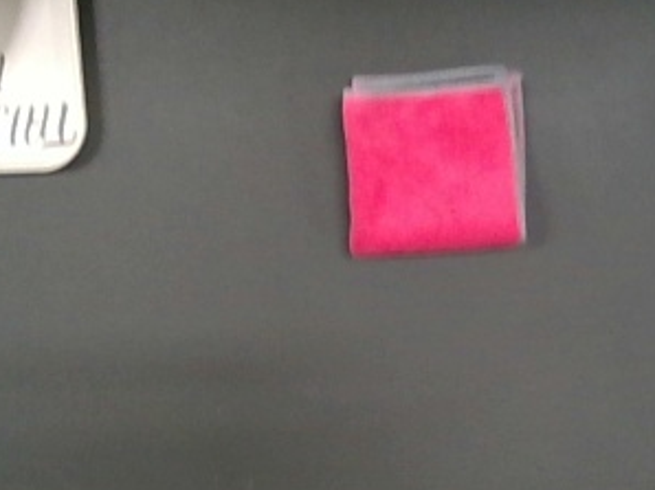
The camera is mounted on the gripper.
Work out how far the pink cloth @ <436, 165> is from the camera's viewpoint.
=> 57.2 cm
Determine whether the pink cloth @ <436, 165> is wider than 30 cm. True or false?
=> false
